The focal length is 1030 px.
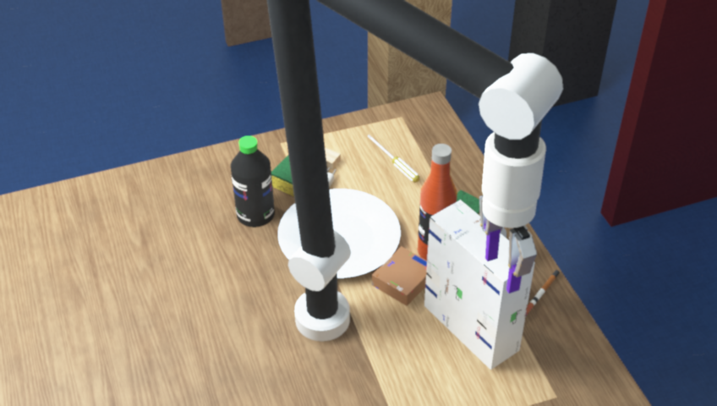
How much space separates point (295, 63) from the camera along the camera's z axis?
128.1cm

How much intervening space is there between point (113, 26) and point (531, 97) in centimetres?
297.0

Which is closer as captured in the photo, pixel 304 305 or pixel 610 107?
pixel 304 305

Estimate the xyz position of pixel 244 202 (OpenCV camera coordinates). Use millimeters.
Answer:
(-196, -1, 1769)

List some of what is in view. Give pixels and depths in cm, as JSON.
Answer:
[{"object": "screwdriver", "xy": [400, 164], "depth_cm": 189.9}, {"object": "pen", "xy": [542, 291], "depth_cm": 169.1}]

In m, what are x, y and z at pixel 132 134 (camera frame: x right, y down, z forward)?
(-0.744, -0.227, 3.373)

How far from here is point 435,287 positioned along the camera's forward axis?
5.306 ft

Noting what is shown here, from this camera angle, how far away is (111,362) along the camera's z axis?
1604 millimetres

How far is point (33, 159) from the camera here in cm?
328.7

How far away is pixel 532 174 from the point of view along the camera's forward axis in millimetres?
1175

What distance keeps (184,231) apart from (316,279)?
374 millimetres

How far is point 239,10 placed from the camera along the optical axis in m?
3.618

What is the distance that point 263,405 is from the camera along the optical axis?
1546mm

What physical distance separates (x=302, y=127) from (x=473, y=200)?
1.806ft

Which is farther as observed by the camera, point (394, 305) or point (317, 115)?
point (394, 305)

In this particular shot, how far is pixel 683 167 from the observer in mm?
2985

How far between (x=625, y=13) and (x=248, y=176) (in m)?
2.523

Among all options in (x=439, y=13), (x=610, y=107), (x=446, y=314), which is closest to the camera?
(x=446, y=314)
